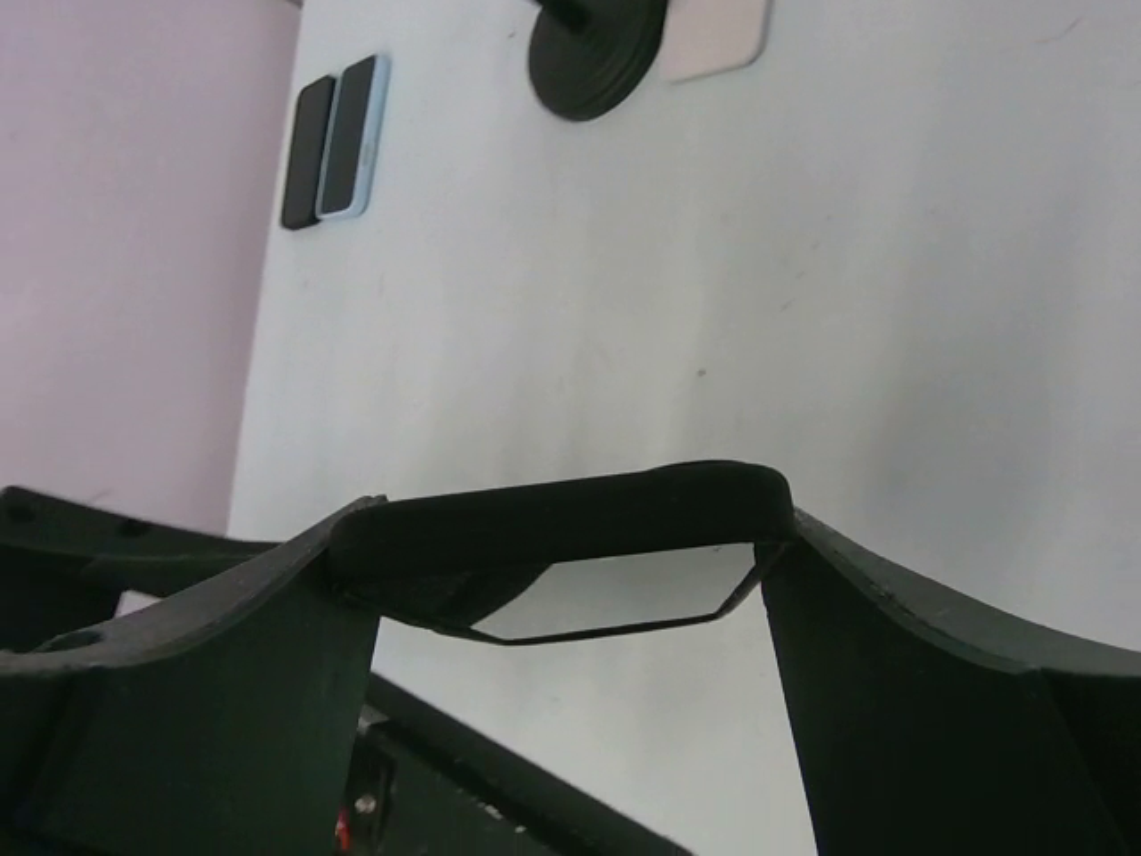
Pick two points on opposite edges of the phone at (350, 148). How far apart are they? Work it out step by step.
Actual size: about 14.7 cm
Edge pixels: (339, 216), (366, 59)
Size in the image = sqrt((366 - 339)^2 + (216 - 59)^2) = 159 px
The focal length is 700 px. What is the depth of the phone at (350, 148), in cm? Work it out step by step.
Depth = focal length * actual size / size in the image = 700 * 14.7 / 159 = 64.7 cm
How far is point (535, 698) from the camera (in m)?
0.436
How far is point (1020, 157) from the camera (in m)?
0.286
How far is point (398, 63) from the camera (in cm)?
62.2
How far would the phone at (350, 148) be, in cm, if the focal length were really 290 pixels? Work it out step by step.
Depth = focal length * actual size / size in the image = 290 * 14.7 / 159 = 26.8 cm
